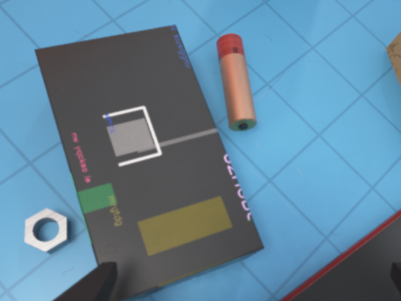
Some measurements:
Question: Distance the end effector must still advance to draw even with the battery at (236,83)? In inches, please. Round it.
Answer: Approx. 4 in.

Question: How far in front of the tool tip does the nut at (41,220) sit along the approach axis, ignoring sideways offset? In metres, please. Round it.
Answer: 0.04 m along the approach axis.

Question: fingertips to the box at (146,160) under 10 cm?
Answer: yep

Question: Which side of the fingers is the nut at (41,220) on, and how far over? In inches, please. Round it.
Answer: 3 in left or so.

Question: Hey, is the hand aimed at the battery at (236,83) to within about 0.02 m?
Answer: nope

